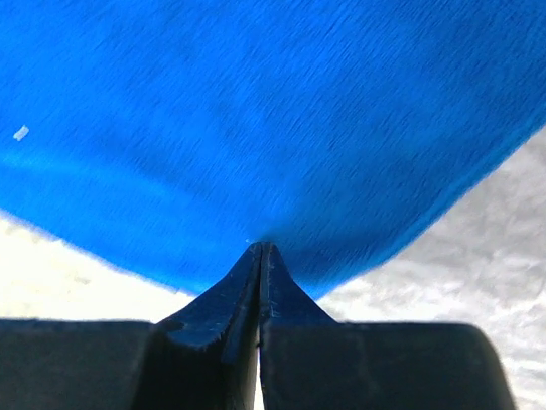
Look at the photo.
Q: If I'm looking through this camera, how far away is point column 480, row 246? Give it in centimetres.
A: approx. 14.1 cm
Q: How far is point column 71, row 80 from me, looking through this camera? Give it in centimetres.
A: approx. 11.9 cm
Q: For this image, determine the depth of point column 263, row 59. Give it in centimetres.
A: approx. 10.7 cm
